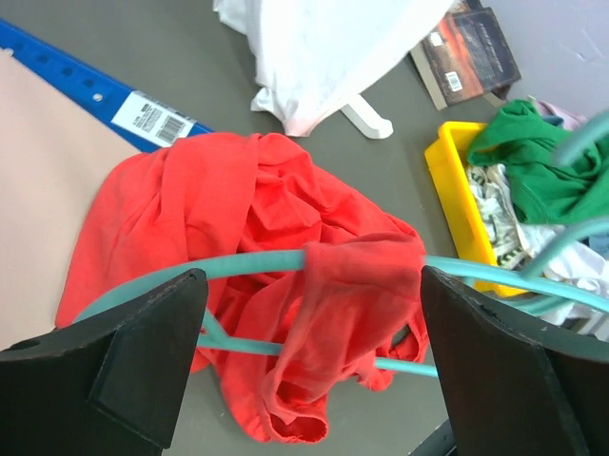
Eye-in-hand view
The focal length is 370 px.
The point at (537, 351) — depth?
A) 1.6 cm
B) 3.3 cm
C) 7.0 cm
-> C) 7.0 cm
Can you tell how far the point at (120, 82) is from the camera?
A) 88.0 cm
B) 130.1 cm
C) 59.5 cm
D) 40.3 cm
-> D) 40.3 cm
What's the camera depth reading for the point at (336, 50)?
A) 74.0 cm
B) 37.7 cm
-> B) 37.7 cm
How far is the point at (533, 49) from me, looking through this camera?
A) 47.5 cm
B) 70.4 cm
C) 104.3 cm
D) 32.1 cm
-> B) 70.4 cm
Give me the range from the camera to the point at (359, 127).
A) 103.4 cm
B) 145.3 cm
C) 52.4 cm
D) 73.6 cm
-> C) 52.4 cm
I'd like the distance from the camera to the point at (144, 170).
A) 21.8 cm
B) 31.6 cm
-> B) 31.6 cm
What's the spatial distance between the point at (108, 188) and the point at (120, 82)?
A) 15.2 cm
B) 23.4 cm
-> A) 15.2 cm
Let me know the depth of the point at (108, 188).
A) 32.3 cm
B) 50.5 cm
-> A) 32.3 cm
